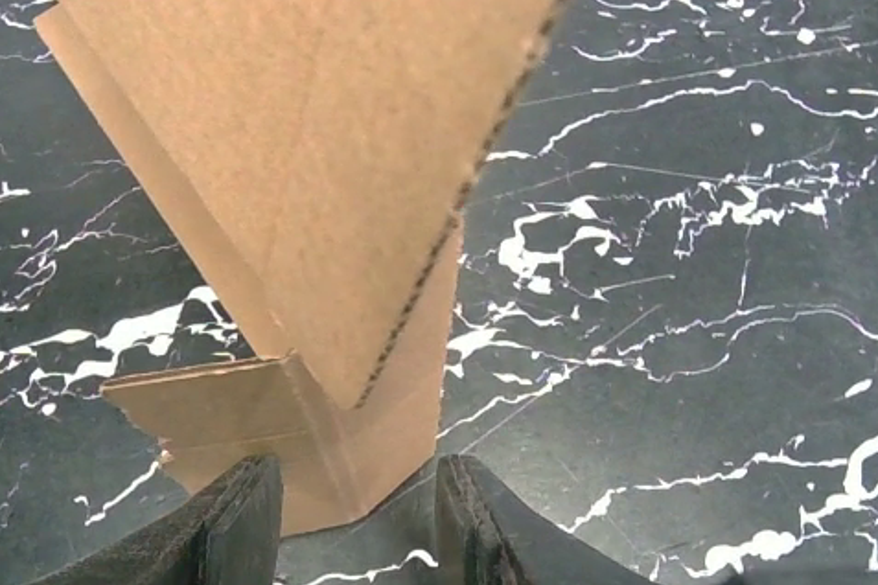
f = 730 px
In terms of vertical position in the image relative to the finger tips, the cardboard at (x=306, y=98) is further up.
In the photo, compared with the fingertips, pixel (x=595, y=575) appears lower.
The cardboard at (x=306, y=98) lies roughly 9.0 cm from the fingertips.
